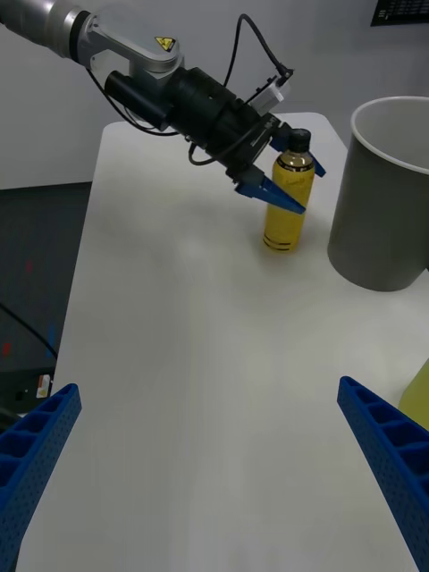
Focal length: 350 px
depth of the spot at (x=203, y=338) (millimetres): 478
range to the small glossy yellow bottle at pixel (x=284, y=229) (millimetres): 542
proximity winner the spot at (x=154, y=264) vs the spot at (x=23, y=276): spot at (x=154, y=264)
